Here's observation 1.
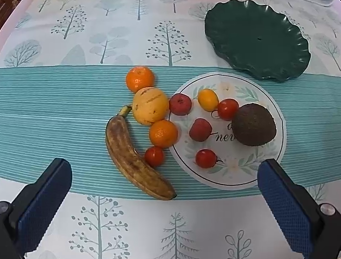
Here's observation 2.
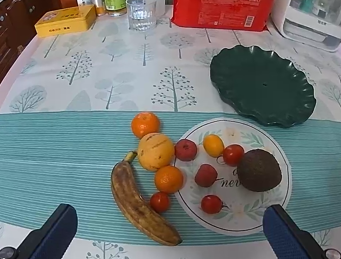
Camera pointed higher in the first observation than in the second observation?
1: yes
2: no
2
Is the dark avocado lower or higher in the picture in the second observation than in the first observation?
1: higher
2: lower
2
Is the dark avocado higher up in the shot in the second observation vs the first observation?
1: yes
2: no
2
